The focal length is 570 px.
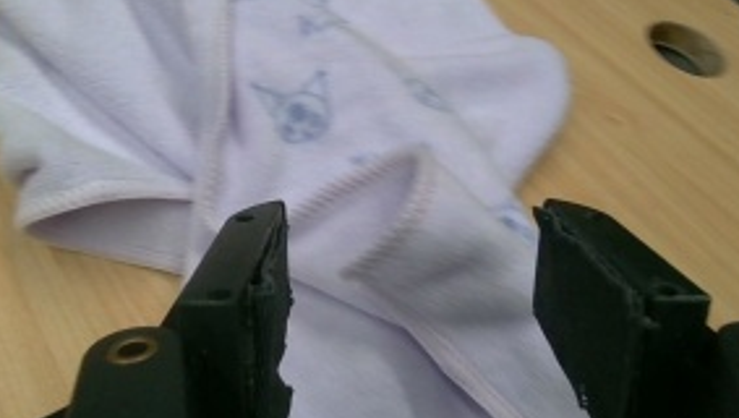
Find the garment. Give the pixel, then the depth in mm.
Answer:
(335, 126), 192 mm

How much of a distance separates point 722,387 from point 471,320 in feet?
0.353

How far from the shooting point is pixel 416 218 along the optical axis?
0.148 metres

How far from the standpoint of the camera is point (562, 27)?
322 mm

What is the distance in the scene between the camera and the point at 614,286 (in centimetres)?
7.6

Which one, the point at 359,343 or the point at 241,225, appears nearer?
the point at 241,225

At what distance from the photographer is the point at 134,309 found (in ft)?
0.603

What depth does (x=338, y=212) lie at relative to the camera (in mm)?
175

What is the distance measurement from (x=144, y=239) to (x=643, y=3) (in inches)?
12.92

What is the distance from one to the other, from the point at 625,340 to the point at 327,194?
0.373ft

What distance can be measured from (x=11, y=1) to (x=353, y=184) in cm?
16.5

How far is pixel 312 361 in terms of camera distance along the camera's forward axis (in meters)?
0.177

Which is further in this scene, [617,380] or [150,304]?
[150,304]

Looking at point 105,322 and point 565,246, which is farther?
point 105,322

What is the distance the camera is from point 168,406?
5.6 centimetres

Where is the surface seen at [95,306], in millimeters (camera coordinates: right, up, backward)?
(-88, -32, -182)

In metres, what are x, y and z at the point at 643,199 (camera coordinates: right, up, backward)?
(0.123, 0.004, -0.256)

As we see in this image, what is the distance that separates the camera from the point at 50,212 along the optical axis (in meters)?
0.167
